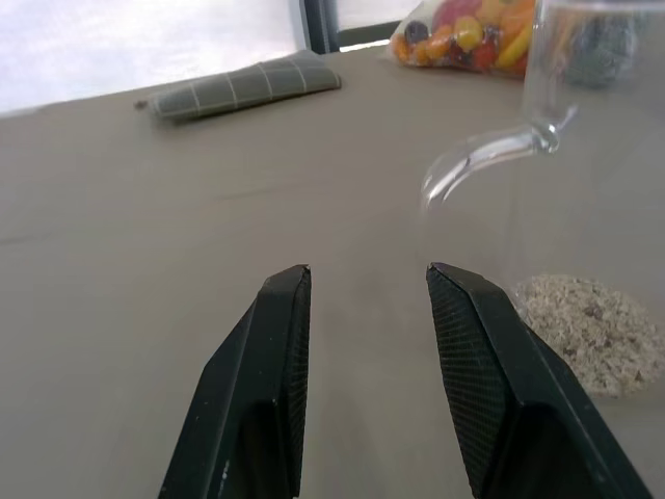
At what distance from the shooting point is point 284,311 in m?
0.072

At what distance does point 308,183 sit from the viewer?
0.300 m

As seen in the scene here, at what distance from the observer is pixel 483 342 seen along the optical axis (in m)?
0.066

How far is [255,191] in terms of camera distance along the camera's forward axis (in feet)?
0.999

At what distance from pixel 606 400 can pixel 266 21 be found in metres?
0.827

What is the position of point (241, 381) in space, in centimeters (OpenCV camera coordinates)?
(-1.4, 2.0, 6.2)

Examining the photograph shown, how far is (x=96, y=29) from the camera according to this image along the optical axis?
0.722 meters

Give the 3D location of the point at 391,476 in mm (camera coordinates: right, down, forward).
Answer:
(15, 57, 103)

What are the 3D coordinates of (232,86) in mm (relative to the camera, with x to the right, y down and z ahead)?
(-108, -178, 444)

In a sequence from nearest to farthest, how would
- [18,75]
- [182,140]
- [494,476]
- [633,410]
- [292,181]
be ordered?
1. [494,476]
2. [633,410]
3. [292,181]
4. [182,140]
5. [18,75]

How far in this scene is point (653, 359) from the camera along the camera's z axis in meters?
0.149

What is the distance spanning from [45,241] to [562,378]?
335 millimetres

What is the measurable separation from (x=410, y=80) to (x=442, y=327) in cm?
43.2

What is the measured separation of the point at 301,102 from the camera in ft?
1.498

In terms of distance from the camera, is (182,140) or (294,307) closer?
(294,307)

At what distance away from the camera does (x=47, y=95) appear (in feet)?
2.489

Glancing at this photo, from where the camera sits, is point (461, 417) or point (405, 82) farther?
point (405, 82)

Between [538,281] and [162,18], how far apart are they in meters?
0.803

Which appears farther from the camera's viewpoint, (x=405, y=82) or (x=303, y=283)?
(x=405, y=82)

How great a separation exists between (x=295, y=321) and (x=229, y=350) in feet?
0.039

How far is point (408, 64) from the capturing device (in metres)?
0.502

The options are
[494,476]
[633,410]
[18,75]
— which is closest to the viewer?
[494,476]

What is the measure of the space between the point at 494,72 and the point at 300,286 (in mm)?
433
